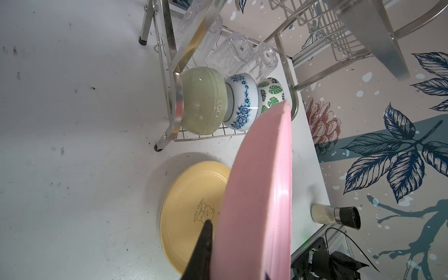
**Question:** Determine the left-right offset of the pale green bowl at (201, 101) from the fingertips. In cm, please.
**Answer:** Best guess: 3.0cm left.

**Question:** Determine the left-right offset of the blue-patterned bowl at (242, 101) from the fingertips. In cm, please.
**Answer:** Best guess: 3.9cm right.

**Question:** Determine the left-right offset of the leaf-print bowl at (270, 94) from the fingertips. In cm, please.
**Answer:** Best guess: 10.9cm right.

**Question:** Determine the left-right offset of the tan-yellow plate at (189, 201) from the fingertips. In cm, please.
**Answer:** Best guess: 6.5cm left.

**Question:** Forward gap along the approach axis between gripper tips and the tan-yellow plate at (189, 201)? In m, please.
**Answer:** Something like 0.166m.

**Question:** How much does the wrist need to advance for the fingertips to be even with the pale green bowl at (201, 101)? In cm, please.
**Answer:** Still 17.2cm.

